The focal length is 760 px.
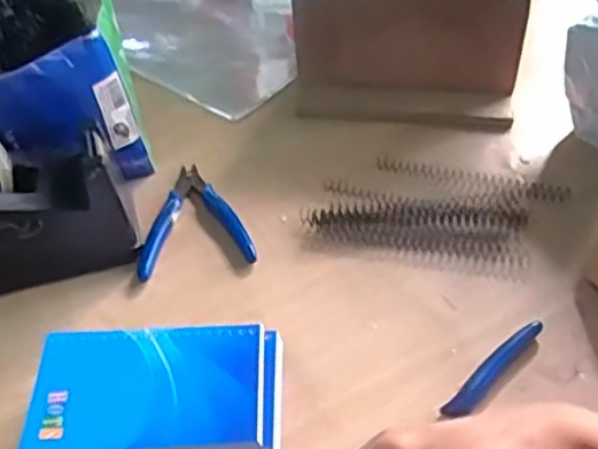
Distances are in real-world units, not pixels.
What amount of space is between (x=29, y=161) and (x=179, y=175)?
0.427 ft

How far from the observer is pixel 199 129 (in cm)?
71.6

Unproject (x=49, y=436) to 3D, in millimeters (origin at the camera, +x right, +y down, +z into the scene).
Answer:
(-143, 122, 446)

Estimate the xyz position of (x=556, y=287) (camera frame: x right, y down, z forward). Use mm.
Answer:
(191, 47, 557)

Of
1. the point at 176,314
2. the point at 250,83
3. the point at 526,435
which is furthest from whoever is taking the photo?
the point at 250,83

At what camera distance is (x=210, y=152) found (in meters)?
0.693

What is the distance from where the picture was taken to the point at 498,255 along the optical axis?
580mm

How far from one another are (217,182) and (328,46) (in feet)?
0.538

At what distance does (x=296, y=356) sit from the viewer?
540 millimetres

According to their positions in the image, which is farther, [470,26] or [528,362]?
[470,26]

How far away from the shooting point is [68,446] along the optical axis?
443mm

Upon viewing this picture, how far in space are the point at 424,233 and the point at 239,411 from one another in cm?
23.0

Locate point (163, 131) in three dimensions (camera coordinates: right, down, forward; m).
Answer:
(-0.124, -0.086, 0.710)

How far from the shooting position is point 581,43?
24.49 inches

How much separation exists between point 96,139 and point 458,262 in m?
0.288

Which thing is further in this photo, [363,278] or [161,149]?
[161,149]

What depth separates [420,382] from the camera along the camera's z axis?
0.515 m

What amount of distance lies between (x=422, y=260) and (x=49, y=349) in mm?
279

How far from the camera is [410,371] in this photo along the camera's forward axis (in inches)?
20.60

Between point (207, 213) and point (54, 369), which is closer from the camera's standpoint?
point (54, 369)

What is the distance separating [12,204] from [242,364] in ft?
0.703

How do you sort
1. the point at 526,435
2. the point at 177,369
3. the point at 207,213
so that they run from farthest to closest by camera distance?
the point at 207,213, the point at 177,369, the point at 526,435

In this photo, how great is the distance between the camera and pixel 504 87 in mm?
697
